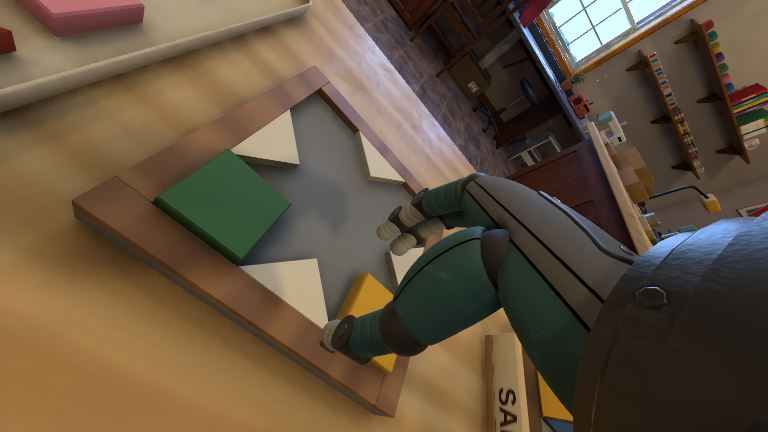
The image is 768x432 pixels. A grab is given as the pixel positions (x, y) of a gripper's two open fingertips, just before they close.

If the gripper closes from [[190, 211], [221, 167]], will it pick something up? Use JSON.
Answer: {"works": false, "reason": "too_narrow"}

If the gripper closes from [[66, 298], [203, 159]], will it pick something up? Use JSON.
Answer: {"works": false, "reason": "finger_hits_object"}

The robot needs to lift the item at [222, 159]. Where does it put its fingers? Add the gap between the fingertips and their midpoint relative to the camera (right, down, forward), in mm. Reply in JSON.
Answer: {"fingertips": [[175, 160], [279, 244]], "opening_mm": 74, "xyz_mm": [-92, -6, 167]}

